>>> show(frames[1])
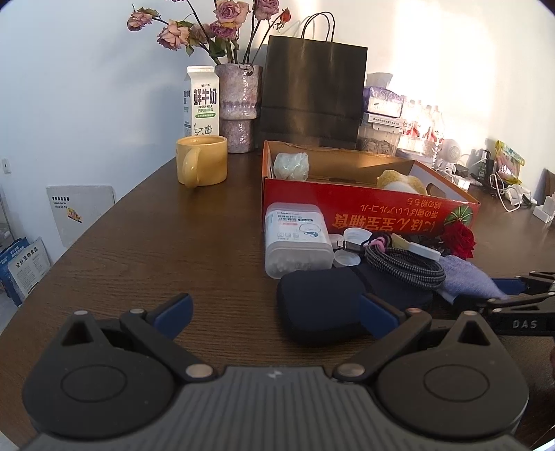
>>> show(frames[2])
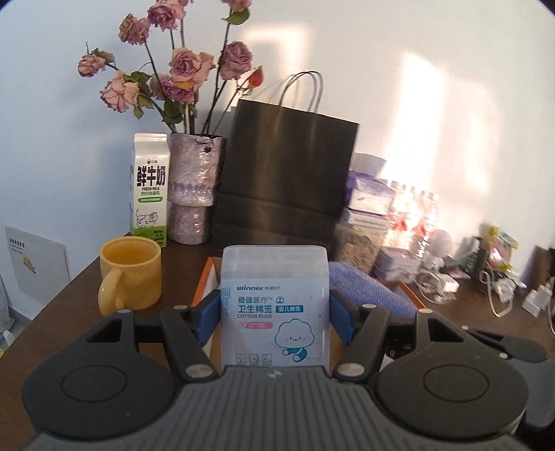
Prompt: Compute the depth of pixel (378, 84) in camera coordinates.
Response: It's 21.1 inches away.

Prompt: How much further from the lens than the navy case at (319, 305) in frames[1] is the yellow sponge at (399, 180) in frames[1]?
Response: Approximately 8.0 inches.

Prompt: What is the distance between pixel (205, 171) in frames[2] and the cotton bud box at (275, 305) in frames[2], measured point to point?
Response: ~16.8 inches

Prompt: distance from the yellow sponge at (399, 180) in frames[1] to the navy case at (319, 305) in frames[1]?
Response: About 11.9 inches.

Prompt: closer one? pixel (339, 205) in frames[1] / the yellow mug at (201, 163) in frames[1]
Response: Pixel (339, 205) in frames[1] is in front.

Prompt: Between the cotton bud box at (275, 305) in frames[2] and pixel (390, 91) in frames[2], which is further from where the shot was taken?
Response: Pixel (390, 91) in frames[2] is further.

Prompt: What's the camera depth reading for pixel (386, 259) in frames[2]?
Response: Looks like 22.1 inches.

